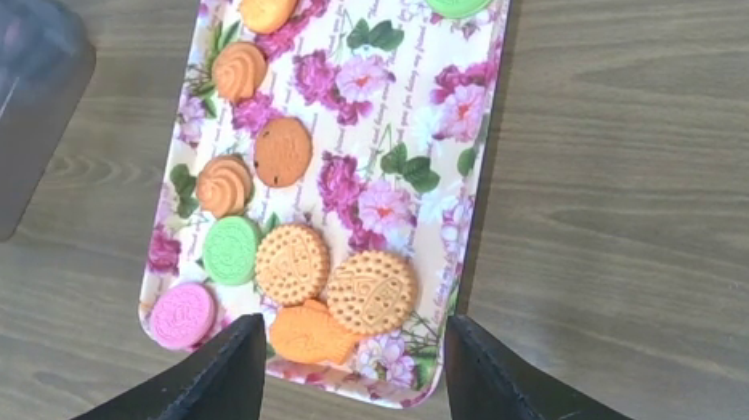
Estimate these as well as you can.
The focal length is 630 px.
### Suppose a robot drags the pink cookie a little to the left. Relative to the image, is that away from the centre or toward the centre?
away from the centre

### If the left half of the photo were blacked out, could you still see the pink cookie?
no

